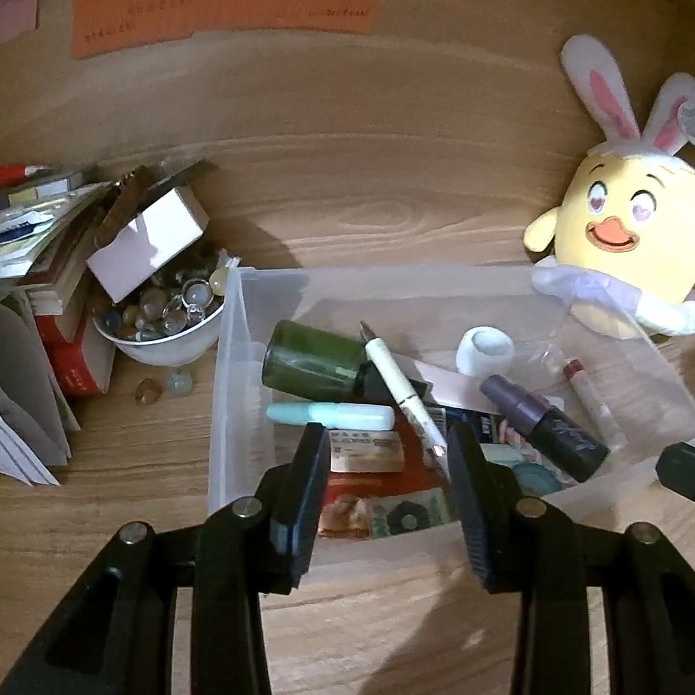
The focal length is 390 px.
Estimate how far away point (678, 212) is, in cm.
23.9
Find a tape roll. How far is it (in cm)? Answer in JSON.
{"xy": [483, 350], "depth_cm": 27.2}
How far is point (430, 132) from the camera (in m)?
0.281
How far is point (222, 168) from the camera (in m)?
0.245
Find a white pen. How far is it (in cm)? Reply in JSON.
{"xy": [406, 399], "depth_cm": 20.9}
